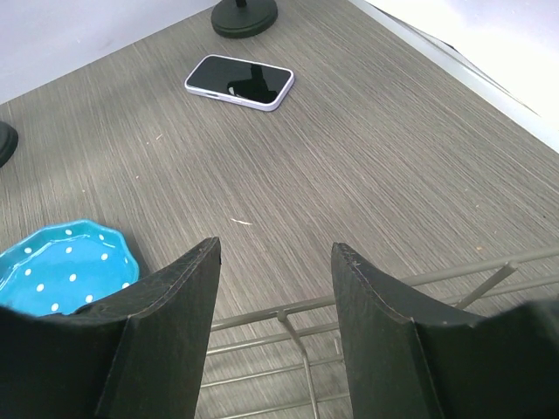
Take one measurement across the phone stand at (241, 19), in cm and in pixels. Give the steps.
True size ≈ 10.8 cm
Edge pixels: (211, 19), (275, 19)
Size in pixels = 275 - 211 = 64 px
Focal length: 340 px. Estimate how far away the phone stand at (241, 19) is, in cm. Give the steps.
Distance = focal length · true size / size in pixels = 340 · 10.8 / 64 = 57.4 cm
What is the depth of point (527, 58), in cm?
39.6
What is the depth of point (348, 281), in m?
0.110
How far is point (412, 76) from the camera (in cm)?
44.9
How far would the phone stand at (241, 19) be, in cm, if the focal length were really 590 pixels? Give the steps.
Distance = focal length · true size / size in pixels = 590 · 10.8 / 64 = 99.6 cm
